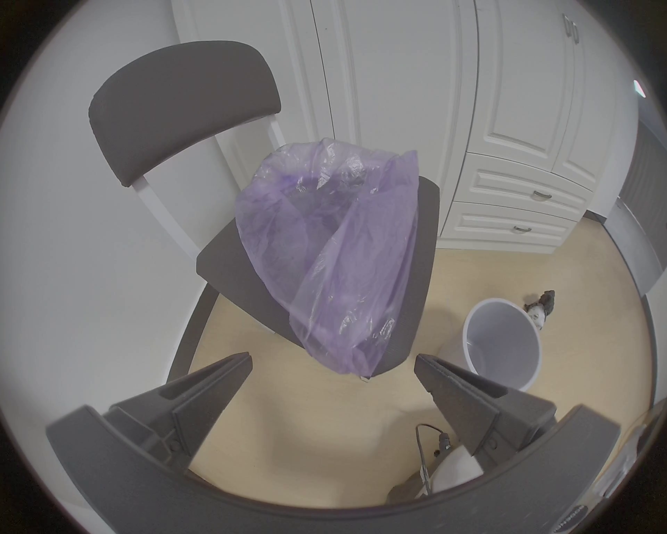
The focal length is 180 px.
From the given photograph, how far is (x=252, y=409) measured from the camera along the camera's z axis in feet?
1.522

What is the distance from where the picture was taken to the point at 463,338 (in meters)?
0.310

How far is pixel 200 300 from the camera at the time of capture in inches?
26.31

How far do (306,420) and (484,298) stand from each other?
772 mm

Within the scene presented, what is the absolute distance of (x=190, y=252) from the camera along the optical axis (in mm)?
285

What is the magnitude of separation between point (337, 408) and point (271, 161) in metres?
0.627

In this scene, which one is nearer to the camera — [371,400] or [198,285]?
[371,400]

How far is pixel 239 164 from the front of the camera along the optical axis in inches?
21.30

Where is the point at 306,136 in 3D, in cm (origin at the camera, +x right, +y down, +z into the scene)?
(-8.2, -39.1, 45.9)

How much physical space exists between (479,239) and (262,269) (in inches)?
34.52

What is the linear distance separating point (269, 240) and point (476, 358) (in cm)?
68.0

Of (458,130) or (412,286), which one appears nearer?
(412,286)

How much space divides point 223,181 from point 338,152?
77.7cm

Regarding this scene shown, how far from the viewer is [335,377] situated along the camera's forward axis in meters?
0.512

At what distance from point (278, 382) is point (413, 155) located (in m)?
0.726

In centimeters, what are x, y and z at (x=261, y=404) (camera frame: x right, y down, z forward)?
(-23.7, 44.5, 47.6)

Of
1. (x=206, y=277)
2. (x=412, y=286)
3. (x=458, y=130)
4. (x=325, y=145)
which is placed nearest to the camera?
(x=412, y=286)

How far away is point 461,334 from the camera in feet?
1.057

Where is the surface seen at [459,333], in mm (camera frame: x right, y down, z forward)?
(289, 153, 349)

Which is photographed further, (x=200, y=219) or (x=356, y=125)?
(x=200, y=219)

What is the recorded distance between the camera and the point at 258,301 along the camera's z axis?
204 millimetres

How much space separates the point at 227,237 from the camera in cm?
29.5

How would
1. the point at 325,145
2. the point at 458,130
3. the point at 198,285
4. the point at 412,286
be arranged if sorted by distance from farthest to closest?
the point at 198,285 > the point at 458,130 > the point at 325,145 > the point at 412,286
